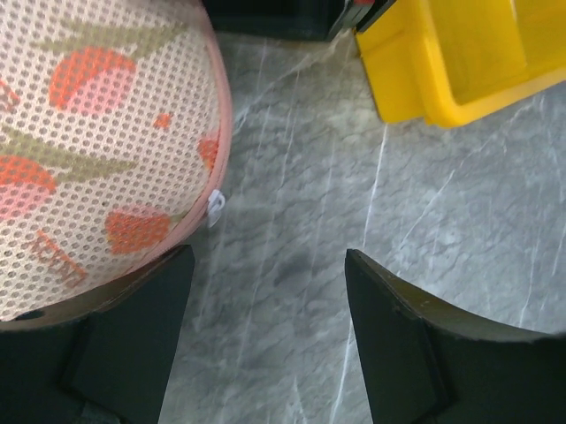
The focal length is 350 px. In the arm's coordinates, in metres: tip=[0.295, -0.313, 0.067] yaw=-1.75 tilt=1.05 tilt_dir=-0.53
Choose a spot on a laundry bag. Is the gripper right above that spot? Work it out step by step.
Laundry bag: at (117, 114)
Going straight down, the gripper lands at: (223, 251)
Offset right in the picture ≈ -0.061 m
Offset up in the picture ≈ 0.052 m
Picture right, in the arm's axes = (cos(yaw), sin(yaw)) = (cos(-1.75), sin(-1.75)) = (-0.178, -0.984)
Picture up, in the arm's axes = (-sin(yaw), cos(yaw)) = (0.984, -0.178)
Move = offset right × picture right + offset up × picture up = -0.061 × (-0.178, -0.984) + 0.052 × (0.984, -0.178) = (0.062, 0.051) m
Target = tip + move = (0.295, -0.313) + (0.062, 0.051) = (0.357, -0.262) m
Length of the move = √(0.062² + 0.051²) = 0.080 m
Lined up (within 0.02 m)? 0.080 ≥ 0.02, so no
